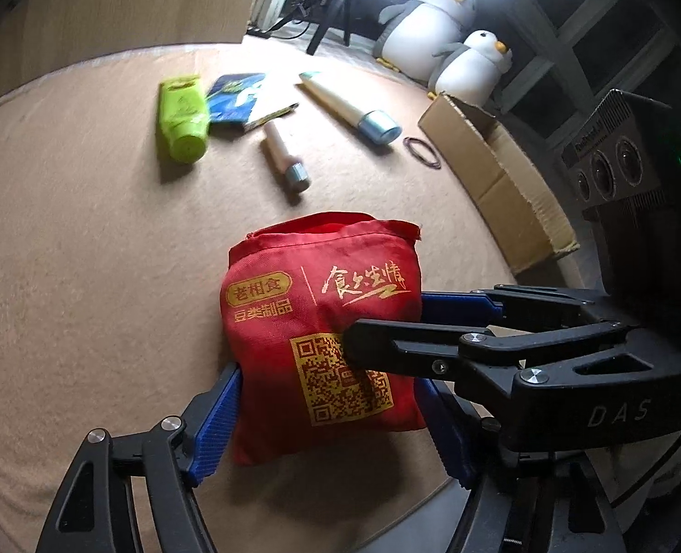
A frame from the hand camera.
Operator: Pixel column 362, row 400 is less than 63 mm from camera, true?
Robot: No
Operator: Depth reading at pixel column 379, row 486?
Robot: 135 mm
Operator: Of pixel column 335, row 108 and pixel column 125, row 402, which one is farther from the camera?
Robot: Pixel column 335, row 108
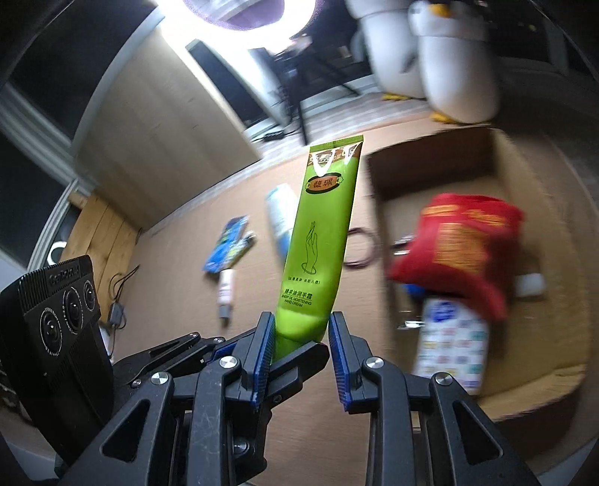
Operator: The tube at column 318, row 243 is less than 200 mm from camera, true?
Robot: Yes
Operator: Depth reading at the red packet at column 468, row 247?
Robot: 138 mm
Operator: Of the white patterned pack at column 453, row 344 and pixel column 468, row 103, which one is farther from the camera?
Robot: Pixel column 468, row 103
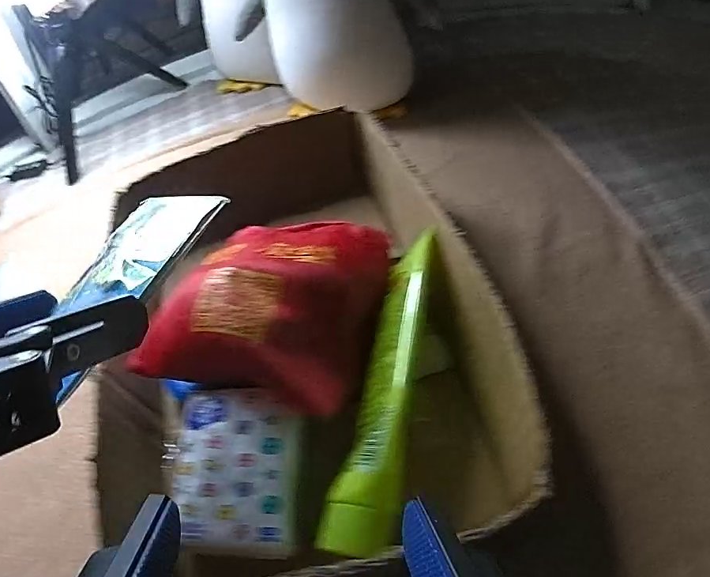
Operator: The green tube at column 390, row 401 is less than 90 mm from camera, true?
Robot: No
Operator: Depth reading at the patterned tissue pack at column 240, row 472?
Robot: 186 mm
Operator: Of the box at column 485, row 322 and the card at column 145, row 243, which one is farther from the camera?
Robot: The box
